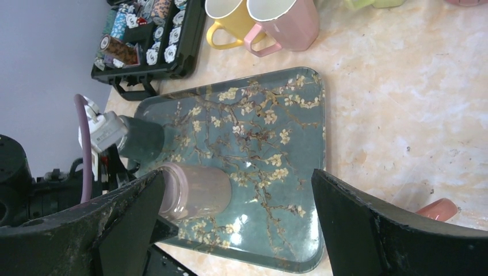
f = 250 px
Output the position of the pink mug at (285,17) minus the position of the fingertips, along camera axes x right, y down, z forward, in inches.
(2.3, -7.1, 6.9)

